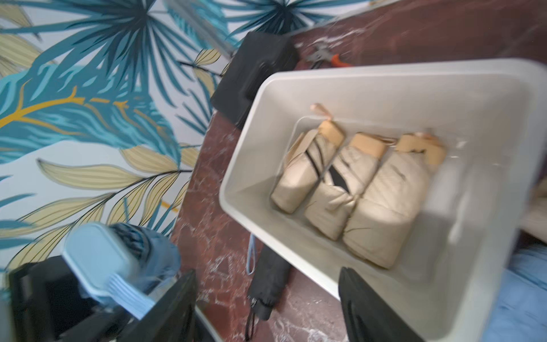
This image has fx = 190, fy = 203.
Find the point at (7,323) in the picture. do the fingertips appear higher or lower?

The fingertips are higher in the picture.

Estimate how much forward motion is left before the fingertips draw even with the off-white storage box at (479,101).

Something like 0.116 m.

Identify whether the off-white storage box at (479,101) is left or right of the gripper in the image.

From what I can see, right.

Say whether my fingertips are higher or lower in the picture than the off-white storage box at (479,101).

The fingertips are lower in the picture.

